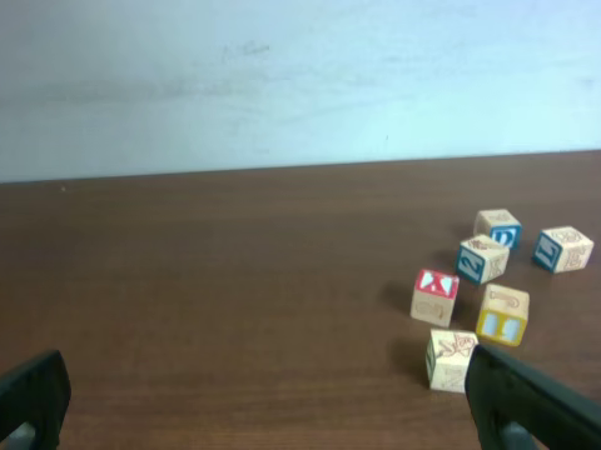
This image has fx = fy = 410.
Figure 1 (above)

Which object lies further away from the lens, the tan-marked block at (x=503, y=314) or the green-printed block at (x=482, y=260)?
The green-printed block
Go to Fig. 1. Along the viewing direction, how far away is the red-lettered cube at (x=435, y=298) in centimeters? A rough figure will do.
~33 centimeters
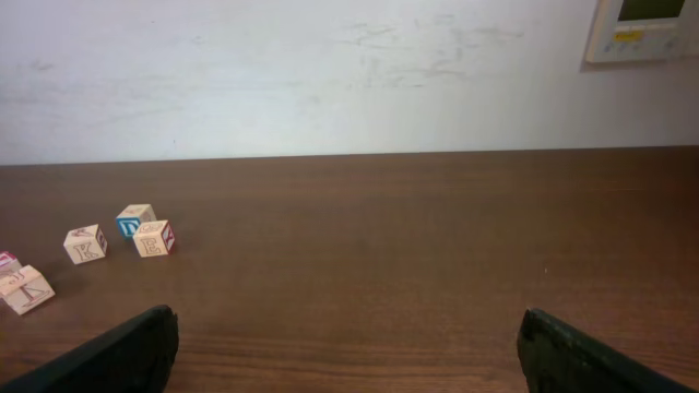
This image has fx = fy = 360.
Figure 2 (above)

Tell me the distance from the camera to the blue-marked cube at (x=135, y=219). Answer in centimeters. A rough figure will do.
~43 centimeters
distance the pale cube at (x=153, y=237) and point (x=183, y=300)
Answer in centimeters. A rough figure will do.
~9 centimeters
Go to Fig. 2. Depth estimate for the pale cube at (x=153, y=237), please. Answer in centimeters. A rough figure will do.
~40 centimeters
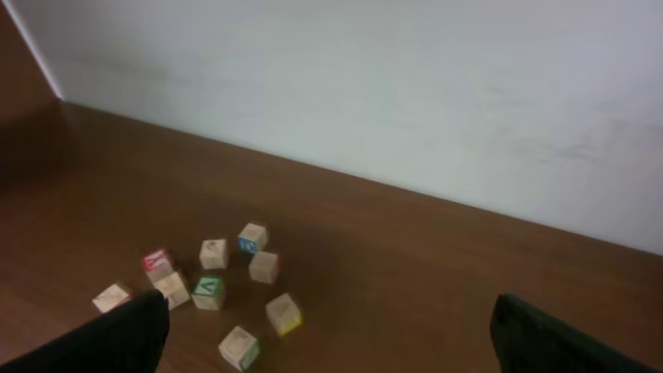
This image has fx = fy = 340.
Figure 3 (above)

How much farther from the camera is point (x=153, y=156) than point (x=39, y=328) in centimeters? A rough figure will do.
~29 centimeters
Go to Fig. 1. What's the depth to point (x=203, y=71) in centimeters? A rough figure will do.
~57 centimeters
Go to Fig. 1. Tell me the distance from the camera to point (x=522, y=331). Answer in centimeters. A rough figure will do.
~31 centimeters
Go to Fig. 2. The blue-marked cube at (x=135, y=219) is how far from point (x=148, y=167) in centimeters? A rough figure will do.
~25 centimeters
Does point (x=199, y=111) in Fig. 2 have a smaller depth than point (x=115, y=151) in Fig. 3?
Yep
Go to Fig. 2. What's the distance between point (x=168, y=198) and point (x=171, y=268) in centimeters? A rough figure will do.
~18 centimeters
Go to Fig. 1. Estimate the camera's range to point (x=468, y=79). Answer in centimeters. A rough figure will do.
~58 centimeters
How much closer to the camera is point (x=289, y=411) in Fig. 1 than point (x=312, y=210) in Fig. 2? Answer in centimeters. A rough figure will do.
20 centimeters
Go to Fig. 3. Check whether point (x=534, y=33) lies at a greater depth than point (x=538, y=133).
Nope
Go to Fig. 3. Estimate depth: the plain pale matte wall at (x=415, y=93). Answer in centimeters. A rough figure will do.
~52 centimeters
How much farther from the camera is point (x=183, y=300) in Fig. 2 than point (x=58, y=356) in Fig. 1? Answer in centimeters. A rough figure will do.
26 centimeters
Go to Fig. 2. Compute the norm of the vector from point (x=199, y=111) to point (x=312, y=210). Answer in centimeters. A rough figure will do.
~30 centimeters
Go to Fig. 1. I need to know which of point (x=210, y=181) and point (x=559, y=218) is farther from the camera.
Point (x=210, y=181)
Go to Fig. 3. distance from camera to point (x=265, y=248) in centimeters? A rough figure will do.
~51 centimeters
